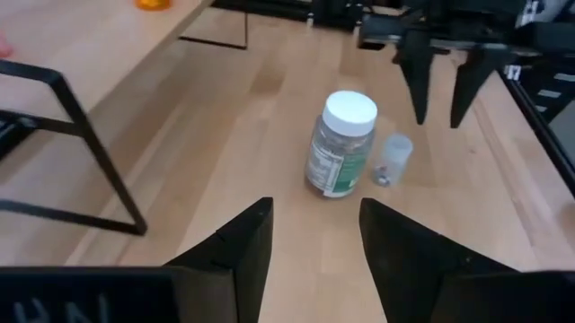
Q: Estimate depth: the surface at (427, 272). (Unit: centimeters)
A: About 6.2 cm.
Q: Estimate depth: the surface at (390, 49). (Unit: centimeters)
A: About 61.1 cm.
Q: Estimate depth: the surface at (278, 112). (Unit: centimeters)
A: About 43.5 cm.
Q: Estimate depth: the surface at (293, 168). (Unit: centimeters)
A: About 36.7 cm.
